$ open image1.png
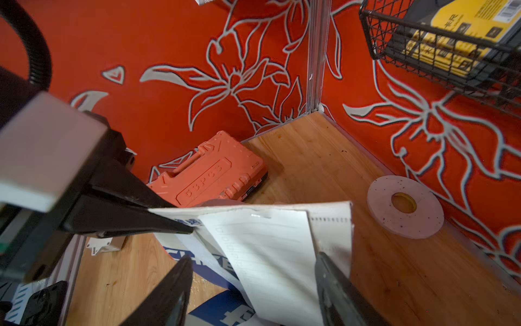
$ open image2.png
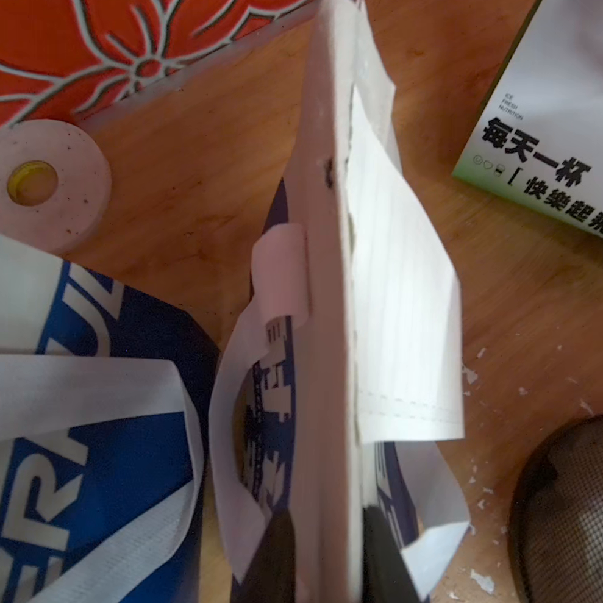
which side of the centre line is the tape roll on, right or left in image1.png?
Right.
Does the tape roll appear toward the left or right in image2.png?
Left.
